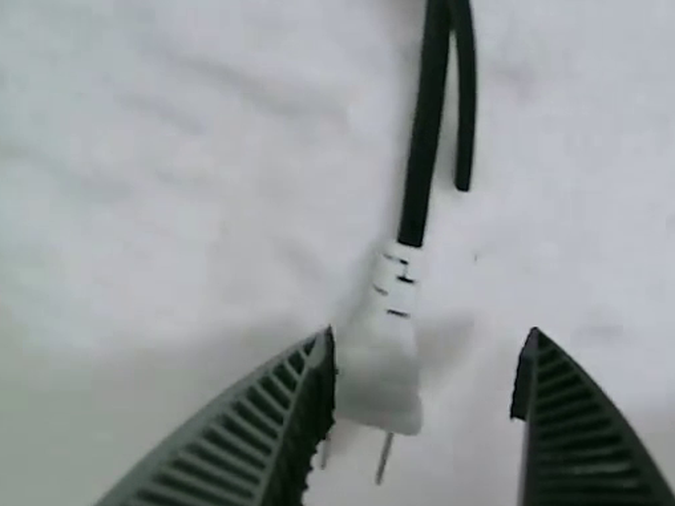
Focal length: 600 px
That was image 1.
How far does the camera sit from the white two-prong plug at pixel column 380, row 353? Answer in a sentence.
The distance from the camera to the white two-prong plug at pixel column 380, row 353 is 13.2 cm.

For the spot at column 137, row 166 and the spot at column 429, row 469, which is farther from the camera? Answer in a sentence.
Comparing how far the spot at column 137, row 166 and the spot at column 429, row 469 are from the camera, the farther is the spot at column 429, row 469.

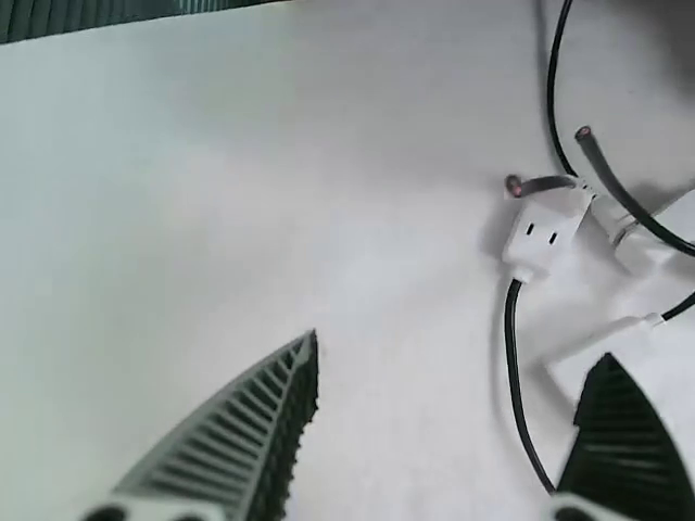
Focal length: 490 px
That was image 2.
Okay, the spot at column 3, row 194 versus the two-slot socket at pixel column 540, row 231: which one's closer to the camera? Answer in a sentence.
For the spot at column 3, row 194 versus the two-slot socket at pixel column 540, row 231, closer to the camera is the two-slot socket at pixel column 540, row 231.

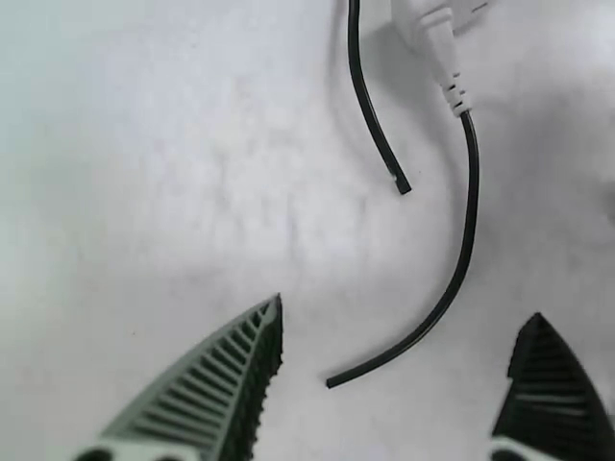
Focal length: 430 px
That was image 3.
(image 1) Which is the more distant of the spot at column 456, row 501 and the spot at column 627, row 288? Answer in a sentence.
Checking the spot at column 456, row 501 against the spot at column 627, row 288, the farther from the camera turns out to be the spot at column 456, row 501.

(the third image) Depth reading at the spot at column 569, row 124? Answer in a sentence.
The estimated depth of the spot at column 569, row 124 from the camera is 17.8 cm.

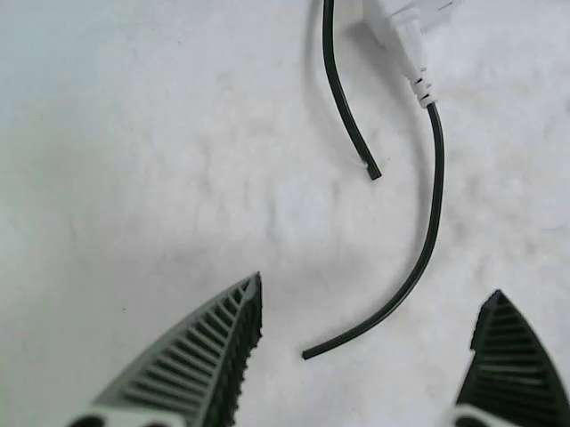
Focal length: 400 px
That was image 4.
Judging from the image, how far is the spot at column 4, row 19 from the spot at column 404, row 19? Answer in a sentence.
The direct distance between the spot at column 4, row 19 and the spot at column 404, row 19 works out to 21.1 cm.

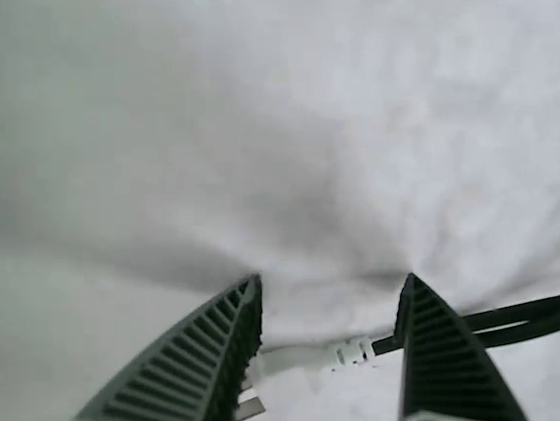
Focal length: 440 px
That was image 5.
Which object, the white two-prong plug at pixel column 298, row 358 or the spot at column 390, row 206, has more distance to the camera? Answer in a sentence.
Between the spot at column 390, row 206 and the white two-prong plug at pixel column 298, row 358, the one that lies farther from the camera is the white two-prong plug at pixel column 298, row 358.

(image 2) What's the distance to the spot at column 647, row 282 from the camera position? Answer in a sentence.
Seen from the camera, the spot at column 647, row 282 lies at a depth of 25.7 cm.

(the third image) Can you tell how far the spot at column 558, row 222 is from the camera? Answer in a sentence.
The z-distance from the camera to the spot at column 558, row 222 is 16.9 cm.

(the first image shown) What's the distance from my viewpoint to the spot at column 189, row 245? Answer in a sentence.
The depth of the spot at column 189, row 245 is 12.5 cm.

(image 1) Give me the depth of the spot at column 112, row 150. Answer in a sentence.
Along the camera's viewing axis, the spot at column 112, row 150 is 11.6 cm out.

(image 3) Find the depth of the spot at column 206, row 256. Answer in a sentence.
Judging by eye, the spot at column 206, row 256 is 17.7 cm from the camera.

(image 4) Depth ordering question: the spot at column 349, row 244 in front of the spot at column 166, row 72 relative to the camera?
yes

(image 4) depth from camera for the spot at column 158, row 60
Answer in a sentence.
The camera is separated from the spot at column 158, row 60 by 20.1 cm.

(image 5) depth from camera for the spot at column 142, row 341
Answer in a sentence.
The depth at the spot at column 142, row 341 is 13.9 cm.

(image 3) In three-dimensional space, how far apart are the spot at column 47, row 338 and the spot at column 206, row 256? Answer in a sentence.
The spot at column 206, row 256 lies at a distance from the spot at column 47, row 338 of about 7.0 cm.

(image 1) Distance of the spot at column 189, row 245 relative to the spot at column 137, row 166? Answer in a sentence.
Measured point to point, the spot at column 137, row 166 and the spot at column 189, row 245 are 1.9 cm apart.

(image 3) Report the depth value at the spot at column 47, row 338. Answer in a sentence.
The spot at column 47, row 338 sits 17.4 cm from the camera.

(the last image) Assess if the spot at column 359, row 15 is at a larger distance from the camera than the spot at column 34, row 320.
no

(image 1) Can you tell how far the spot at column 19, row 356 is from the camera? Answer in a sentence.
The range from the camera to the spot at column 19, row 356 is 13.4 cm.

